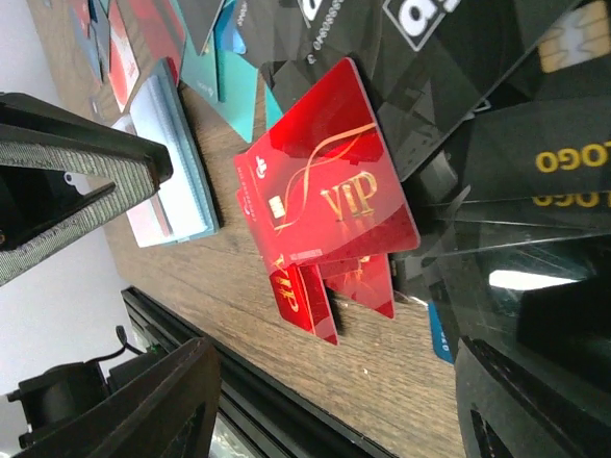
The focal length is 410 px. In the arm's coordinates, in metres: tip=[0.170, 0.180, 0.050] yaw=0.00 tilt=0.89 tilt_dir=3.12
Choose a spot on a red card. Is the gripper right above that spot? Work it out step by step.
Red card: at (366, 284)
Going straight down, the gripper lands at: (437, 304)
Offset right in the image ≈ -0.027 m
Offset up in the image ≈ -0.007 m, after correcting for the viewing angle (in raw pixels, the point is above the landing spot)
Image right, in the arm's axes = (cos(yaw), sin(yaw)) = (cos(0.00), sin(0.00)) = (1.000, 0.000)
Image up, in the arm's axes = (-sin(yaw), cos(yaw)) = (0.000, 1.000)
Move = offset right · image right + offset up · image up = -0.027 · (1.000, 0.000) + (-0.007) · (0.000, 1.000) = (-0.027, -0.007) m
Target = tip + move = (0.170, 0.180) + (-0.027, -0.007) = (0.143, 0.173) m
Length of the move = √((-0.027)² + (-0.007)²) = 0.028 m
Lined up (within 0.02 m)? 0.028 ≥ 0.02, so no
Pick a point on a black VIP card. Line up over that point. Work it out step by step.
Black VIP card: at (433, 34)
Going straight down, the gripper lands at: (437, 304)
Offset right in the image ≈ -0.006 m
Offset up in the image ≈ 0.070 m
Image right, in the arm's axes = (cos(yaw), sin(yaw)) = (cos(0.00), sin(0.00)) = (1.000, 0.000)
Image up, in the arm's axes = (-sin(yaw), cos(yaw)) = (0.000, 1.000)
Move = offset right · image right + offset up · image up = -0.006 · (1.000, 0.000) + 0.070 · (0.000, 1.000) = (-0.006, 0.070) m
Target = tip + move = (0.170, 0.180) + (-0.006, 0.070) = (0.164, 0.250) m
Length of the move = √((-0.006)² + 0.070²) = 0.070 m
Lined up before the move (within 0.02 m)? 0.070 ≥ 0.02, so no
